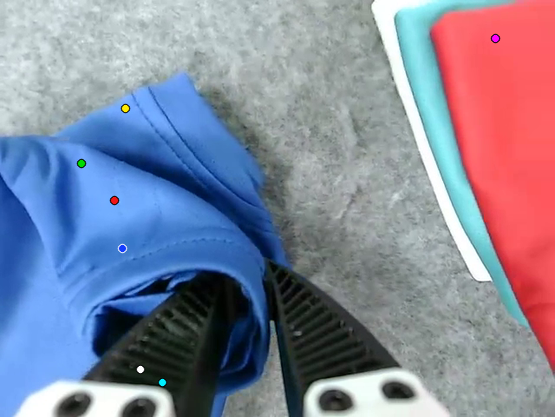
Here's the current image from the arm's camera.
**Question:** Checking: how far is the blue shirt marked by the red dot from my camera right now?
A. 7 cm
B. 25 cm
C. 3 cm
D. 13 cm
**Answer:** D

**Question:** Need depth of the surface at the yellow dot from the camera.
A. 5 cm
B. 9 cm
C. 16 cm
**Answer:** C

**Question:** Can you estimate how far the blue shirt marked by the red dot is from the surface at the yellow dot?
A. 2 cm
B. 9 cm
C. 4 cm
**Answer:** C

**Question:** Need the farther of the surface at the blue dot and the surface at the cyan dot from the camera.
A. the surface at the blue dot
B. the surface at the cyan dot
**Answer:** A

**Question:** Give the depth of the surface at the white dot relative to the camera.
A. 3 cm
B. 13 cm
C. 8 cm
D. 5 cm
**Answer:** C

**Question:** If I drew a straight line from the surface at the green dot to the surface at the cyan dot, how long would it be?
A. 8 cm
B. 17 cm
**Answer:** A

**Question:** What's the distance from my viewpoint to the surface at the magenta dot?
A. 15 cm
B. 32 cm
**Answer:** A

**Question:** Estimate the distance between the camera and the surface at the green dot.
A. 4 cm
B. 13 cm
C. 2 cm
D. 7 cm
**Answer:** B

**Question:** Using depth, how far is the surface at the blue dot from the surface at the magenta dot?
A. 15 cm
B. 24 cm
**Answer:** A

